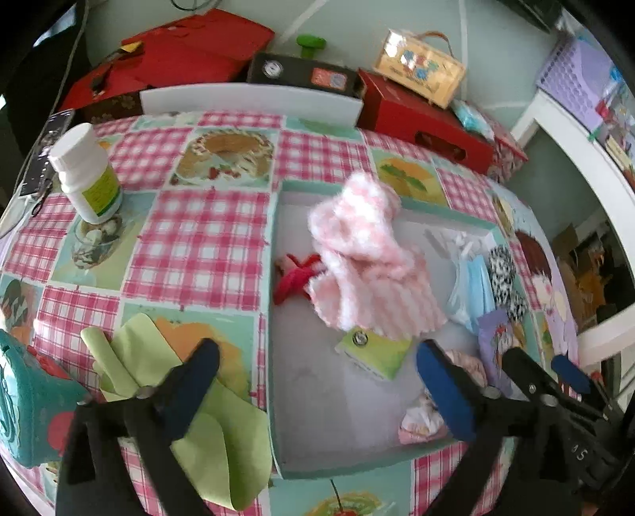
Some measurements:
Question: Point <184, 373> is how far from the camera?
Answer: ~76 millimetres

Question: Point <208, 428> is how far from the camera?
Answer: ~119 millimetres

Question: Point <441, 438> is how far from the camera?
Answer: ~149 millimetres

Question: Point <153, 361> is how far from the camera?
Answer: ~142 millimetres

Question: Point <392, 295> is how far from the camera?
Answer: ~171 millimetres

